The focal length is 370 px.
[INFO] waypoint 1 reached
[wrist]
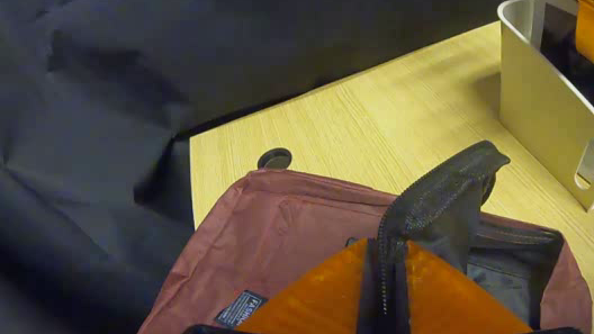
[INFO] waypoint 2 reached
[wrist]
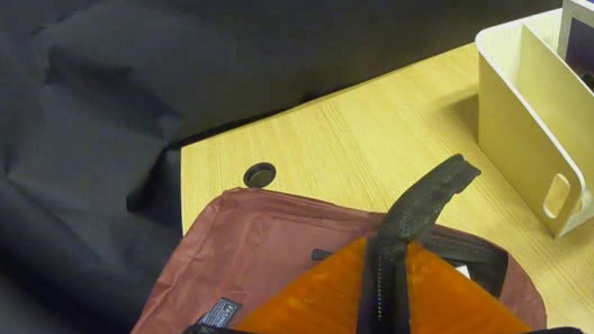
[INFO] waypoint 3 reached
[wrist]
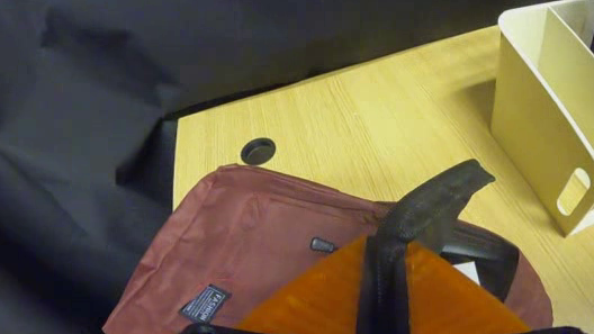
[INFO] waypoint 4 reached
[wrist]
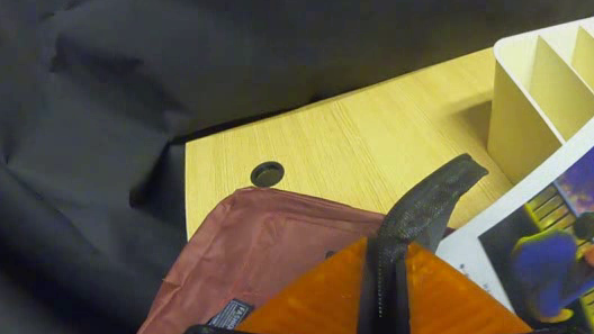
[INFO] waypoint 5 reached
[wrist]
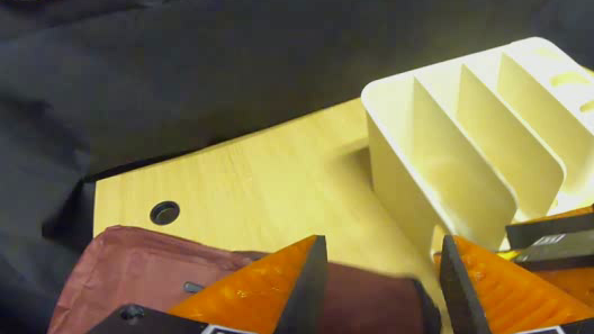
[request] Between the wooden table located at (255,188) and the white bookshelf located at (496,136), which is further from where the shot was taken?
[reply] It would be the wooden table.
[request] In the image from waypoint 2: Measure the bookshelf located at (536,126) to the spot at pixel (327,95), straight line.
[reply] Just about 412mm.
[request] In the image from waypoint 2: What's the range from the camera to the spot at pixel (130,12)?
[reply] Estimated at 428mm.
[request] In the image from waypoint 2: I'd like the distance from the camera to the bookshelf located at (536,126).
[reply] It's 313mm away.
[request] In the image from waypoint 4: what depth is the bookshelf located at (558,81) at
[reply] Around 369mm.
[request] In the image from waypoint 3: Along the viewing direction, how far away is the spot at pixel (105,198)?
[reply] 504mm.
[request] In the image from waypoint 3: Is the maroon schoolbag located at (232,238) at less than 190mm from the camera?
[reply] no
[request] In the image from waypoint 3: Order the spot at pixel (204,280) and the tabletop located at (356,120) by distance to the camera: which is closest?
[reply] The spot at pixel (204,280), it seems.
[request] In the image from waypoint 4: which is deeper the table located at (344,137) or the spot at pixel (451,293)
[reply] The table located at (344,137).
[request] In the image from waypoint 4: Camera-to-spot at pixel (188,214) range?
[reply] About 584mm.
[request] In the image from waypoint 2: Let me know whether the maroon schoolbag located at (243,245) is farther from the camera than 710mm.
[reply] no
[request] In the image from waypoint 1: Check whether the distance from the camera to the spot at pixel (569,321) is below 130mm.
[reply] no
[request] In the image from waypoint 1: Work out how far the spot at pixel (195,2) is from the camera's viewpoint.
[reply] Around 431mm.
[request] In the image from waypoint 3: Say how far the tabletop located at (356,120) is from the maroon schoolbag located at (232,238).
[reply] 303mm or so.
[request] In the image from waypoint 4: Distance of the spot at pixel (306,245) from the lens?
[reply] The camera is 359mm from the spot at pixel (306,245).
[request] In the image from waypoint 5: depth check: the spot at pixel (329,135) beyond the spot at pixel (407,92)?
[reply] yes
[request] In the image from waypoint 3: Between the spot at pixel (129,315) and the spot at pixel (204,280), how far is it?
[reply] I'd say 88mm.
